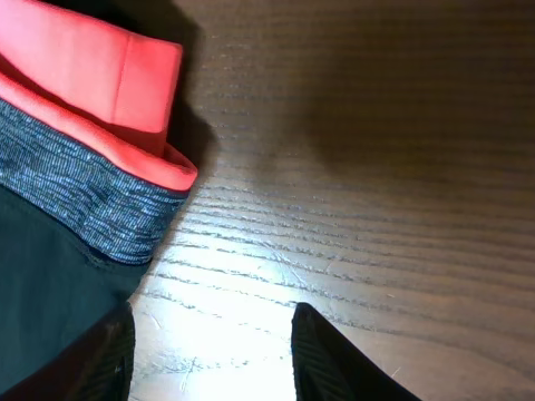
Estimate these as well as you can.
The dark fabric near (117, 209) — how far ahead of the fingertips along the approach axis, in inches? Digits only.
1.7
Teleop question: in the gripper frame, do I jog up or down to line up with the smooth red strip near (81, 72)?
up
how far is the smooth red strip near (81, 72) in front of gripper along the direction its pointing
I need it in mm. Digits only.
53
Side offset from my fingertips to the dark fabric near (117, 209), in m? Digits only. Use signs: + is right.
-0.035
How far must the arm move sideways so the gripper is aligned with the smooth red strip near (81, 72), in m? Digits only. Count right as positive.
-0.044
